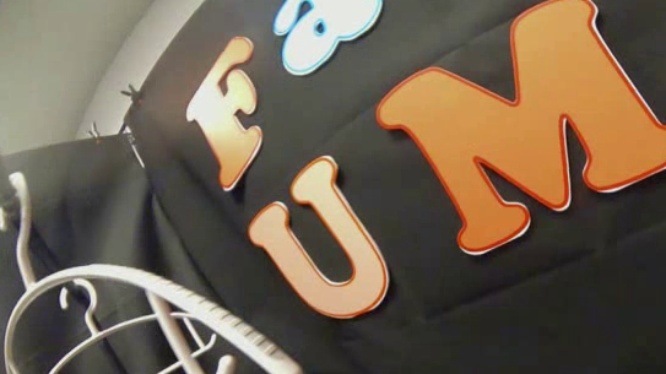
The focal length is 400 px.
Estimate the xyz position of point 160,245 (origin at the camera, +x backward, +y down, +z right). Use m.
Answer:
(-1.095, 0.162, -0.532)

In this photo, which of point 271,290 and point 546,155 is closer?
point 546,155

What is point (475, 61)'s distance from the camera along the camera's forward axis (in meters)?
0.54

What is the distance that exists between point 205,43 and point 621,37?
91.8 cm

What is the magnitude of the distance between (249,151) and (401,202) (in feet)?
1.27

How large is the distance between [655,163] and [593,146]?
9.6cm

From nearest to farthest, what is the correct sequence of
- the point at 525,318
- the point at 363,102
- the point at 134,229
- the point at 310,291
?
the point at 525,318, the point at 363,102, the point at 310,291, the point at 134,229

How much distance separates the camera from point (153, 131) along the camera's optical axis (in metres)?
1.13

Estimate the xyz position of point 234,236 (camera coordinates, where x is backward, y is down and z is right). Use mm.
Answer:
(-942, 123, -245)

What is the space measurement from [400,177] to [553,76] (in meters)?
0.30

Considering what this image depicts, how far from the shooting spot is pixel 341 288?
0.75m

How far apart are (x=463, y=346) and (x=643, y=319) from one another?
33.3 cm

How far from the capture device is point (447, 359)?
655mm

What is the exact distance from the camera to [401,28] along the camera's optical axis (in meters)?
0.62

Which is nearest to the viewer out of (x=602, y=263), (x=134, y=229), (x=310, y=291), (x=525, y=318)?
(x=602, y=263)

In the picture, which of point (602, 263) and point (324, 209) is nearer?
point (602, 263)

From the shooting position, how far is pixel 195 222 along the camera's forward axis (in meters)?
1.05

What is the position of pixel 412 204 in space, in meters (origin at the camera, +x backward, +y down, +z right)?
(-0.627, 0.031, 0.129)

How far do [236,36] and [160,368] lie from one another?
0.88m

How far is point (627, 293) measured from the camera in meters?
0.45

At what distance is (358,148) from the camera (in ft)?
2.21

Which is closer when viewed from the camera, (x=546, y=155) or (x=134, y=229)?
(x=546, y=155)

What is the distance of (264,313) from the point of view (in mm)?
957
